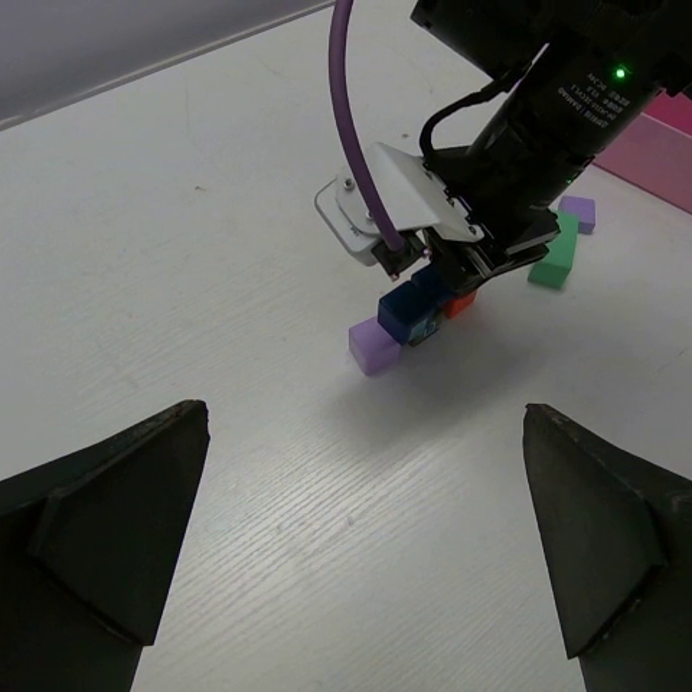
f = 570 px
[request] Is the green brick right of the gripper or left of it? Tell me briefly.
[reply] My answer: right.
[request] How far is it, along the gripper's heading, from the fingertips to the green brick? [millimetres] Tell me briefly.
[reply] Approx. 269 mm.
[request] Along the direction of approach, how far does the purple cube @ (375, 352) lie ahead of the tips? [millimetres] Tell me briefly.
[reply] Around 181 mm to go.
